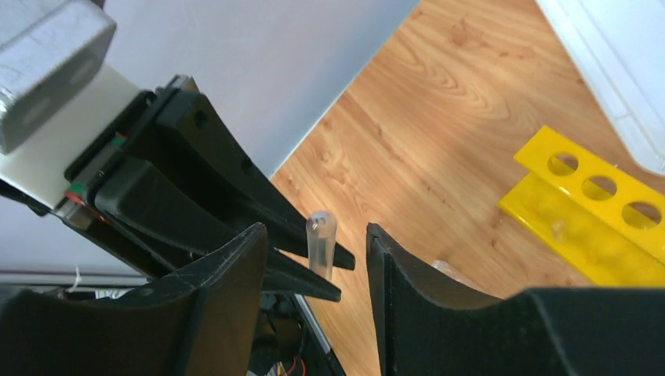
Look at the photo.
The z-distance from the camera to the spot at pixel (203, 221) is 144 mm.
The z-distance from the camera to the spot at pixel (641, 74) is 338 mm.
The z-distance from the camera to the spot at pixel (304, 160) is 590 mm.
